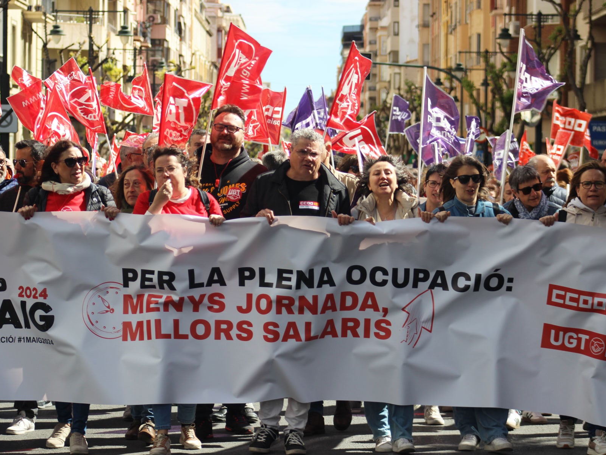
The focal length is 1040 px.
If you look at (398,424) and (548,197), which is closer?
(398,424)

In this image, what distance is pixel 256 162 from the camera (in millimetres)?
7923

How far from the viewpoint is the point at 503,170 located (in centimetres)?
976

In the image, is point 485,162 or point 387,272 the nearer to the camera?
point 387,272

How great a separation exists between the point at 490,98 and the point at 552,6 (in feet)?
35.9

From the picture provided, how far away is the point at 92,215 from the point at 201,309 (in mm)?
926

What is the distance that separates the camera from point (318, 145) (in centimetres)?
692

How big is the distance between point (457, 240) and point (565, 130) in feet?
29.8

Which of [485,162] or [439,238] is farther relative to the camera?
[485,162]

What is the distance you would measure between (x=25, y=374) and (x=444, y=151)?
8.15m

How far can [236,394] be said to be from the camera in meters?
6.49

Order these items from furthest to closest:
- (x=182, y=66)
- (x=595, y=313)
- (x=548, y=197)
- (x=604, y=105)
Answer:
(x=182, y=66) → (x=604, y=105) → (x=548, y=197) → (x=595, y=313)

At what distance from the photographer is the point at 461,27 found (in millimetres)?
63388

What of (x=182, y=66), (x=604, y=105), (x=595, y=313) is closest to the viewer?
(x=595, y=313)

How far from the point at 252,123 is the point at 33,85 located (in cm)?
296

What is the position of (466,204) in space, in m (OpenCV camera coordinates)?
(1.06, -0.15, 6.75)

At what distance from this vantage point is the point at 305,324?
6.55 meters

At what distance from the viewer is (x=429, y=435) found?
729 cm

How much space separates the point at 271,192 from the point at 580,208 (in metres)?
2.05

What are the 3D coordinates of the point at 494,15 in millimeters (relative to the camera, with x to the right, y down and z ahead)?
(9972, -10997, 54234)

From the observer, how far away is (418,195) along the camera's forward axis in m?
9.14

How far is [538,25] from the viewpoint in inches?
1245

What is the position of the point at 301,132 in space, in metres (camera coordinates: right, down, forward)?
(-0.01, -0.63, 6.97)
